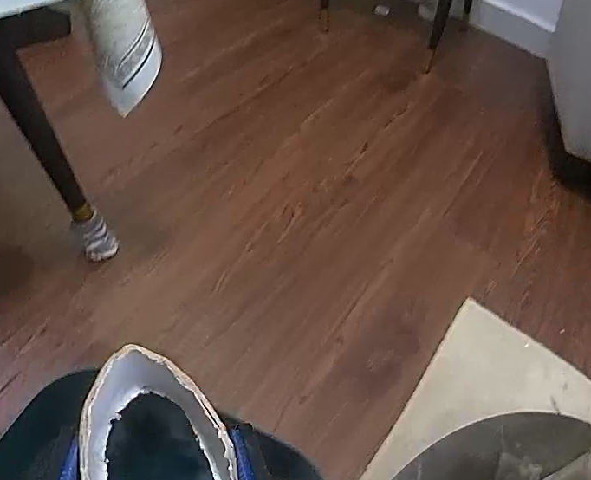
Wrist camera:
> camera to point (258, 290) distance pls
Use meters. Return JSON.
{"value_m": 0.757}
> distance from camera to point (329, 450) (meters)? Return JSON.
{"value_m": 0.607}
> How far from the camera would you say point (281, 107) is (meters)? Return JSON.
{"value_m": 1.084}
> Which is further off, point (87, 323) or point (289, 22)? Return JSON.
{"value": "point (289, 22)"}
> How far is point (431, 101) from me, looking through this camera (meters)? Return JSON.
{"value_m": 1.170}
> what is distance of point (490, 405) to the camera
Use meters. Return JSON.
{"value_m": 0.674}
> Report the point-to-point distance between point (258, 290) and point (281, 107). Use meters. Return JSON.
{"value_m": 0.477}
> Calculate the distance from point (289, 22) to point (87, 323). Use meters. Return JSON.
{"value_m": 1.047}
